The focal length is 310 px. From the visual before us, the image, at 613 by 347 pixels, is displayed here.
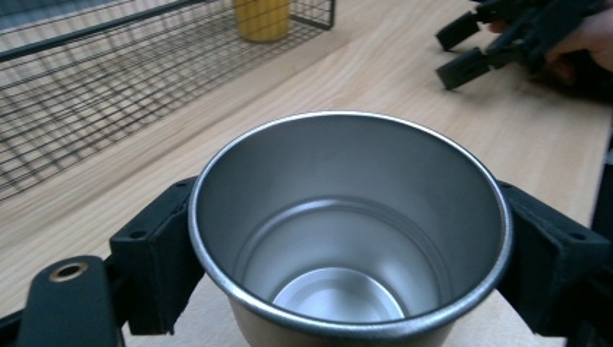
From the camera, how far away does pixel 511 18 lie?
0.952 ft

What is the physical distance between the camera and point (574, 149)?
0.240 metres

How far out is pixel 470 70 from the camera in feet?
0.897

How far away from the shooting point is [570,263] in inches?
2.41

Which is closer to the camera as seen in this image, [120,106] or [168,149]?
[168,149]

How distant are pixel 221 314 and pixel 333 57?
279mm

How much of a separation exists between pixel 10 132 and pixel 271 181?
26.2 cm

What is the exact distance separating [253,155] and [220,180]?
0.014 m

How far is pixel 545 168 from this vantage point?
0.735 ft

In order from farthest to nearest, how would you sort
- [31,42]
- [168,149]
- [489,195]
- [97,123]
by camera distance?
[31,42]
[97,123]
[168,149]
[489,195]

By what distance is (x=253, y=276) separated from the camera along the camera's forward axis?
0.363 feet

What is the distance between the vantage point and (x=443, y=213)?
96 mm

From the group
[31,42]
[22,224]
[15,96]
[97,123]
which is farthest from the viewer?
[31,42]

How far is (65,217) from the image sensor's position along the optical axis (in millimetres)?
190

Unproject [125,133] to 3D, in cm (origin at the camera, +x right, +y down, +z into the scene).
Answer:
(-14.3, -3.2, 24.5)

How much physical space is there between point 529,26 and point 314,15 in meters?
0.262

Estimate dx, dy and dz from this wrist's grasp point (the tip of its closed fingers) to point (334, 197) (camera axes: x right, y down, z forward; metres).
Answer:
(0.001, 0.002, 0.009)

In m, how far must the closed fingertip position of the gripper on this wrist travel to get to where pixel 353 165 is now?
0.013

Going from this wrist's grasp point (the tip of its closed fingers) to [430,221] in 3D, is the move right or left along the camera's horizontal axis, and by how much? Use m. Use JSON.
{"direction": "right", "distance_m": 0.030}

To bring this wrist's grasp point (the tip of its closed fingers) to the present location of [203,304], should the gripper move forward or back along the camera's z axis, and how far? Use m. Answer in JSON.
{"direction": "forward", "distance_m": 0.042}

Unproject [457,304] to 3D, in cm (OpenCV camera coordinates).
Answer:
(2.6, 2.2, 5.3)

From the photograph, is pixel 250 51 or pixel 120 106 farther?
pixel 250 51

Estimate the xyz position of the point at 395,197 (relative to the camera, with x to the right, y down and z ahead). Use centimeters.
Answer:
(3.2, 0.8, 11.2)

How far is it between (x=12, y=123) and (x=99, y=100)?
0.210 feet

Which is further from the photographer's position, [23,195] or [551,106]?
[551,106]

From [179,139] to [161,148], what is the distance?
1.5 centimetres

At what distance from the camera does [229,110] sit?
268 mm
